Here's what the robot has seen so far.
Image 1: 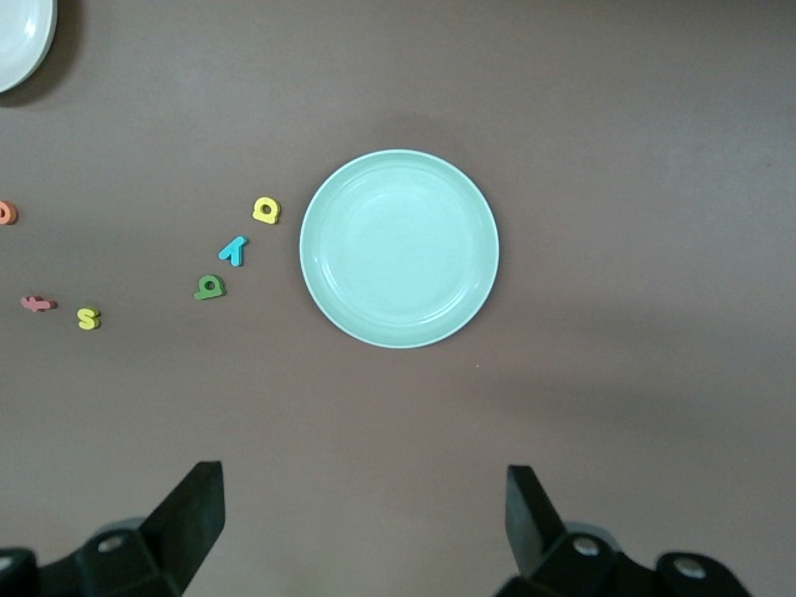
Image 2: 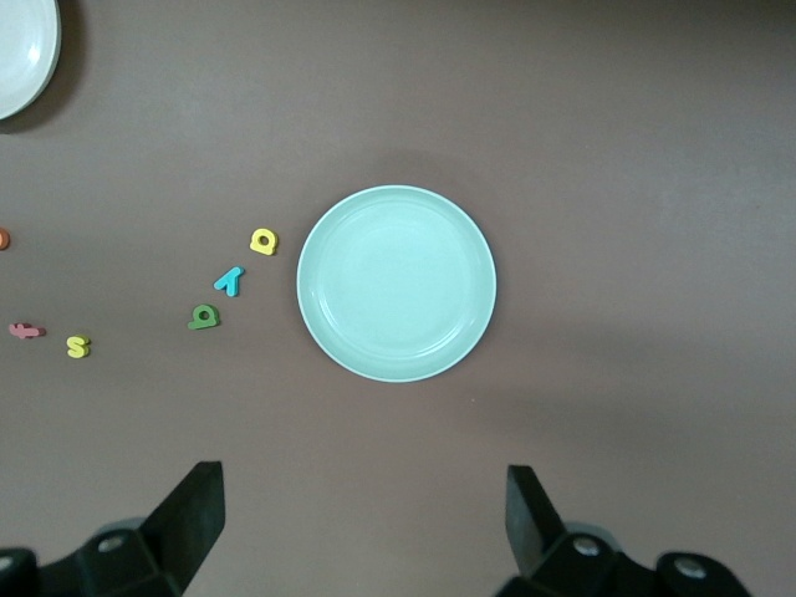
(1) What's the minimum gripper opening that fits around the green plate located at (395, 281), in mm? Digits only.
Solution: 199
